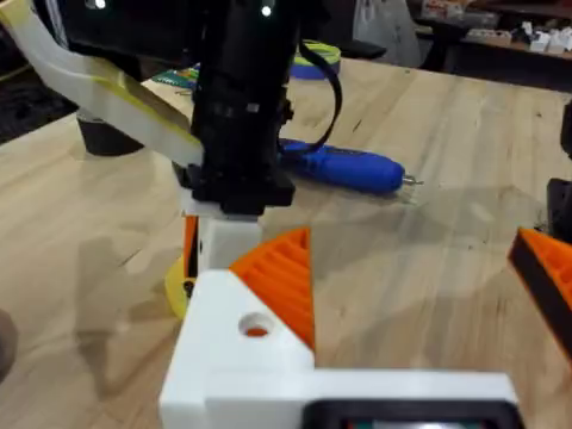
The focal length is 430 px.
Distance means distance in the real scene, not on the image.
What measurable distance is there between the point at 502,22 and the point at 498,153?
1.515m

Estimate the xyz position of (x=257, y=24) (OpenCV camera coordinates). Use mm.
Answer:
(-14, -100, 231)

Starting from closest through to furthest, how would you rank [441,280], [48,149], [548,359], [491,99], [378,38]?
1. [548,359]
2. [441,280]
3. [48,149]
4. [491,99]
5. [378,38]

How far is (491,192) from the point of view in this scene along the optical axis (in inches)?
20.88

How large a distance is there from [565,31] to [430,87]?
3.692 ft

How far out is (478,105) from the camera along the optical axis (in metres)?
0.764

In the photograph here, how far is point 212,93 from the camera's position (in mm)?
254

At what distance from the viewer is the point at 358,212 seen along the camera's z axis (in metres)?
0.495

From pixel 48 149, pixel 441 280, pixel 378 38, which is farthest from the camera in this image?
pixel 378 38

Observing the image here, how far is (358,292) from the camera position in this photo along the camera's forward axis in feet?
1.288

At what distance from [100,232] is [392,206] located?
32.3 centimetres

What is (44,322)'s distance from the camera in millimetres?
371

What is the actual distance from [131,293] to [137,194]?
0.167m

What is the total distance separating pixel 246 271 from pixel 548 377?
284 millimetres

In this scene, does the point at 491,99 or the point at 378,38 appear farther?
the point at 378,38

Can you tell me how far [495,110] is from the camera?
2.458 feet

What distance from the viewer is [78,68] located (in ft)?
0.760

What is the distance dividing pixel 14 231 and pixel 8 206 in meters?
0.054

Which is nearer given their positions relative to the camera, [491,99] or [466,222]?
[466,222]

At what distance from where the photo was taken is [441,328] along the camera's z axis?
0.358 m

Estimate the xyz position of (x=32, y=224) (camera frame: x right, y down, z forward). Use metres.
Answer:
(-0.270, 0.011, 0.481)

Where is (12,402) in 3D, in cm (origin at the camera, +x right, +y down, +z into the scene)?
(-19.0, 13.1, 31.3)

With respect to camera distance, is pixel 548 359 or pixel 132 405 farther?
pixel 548 359
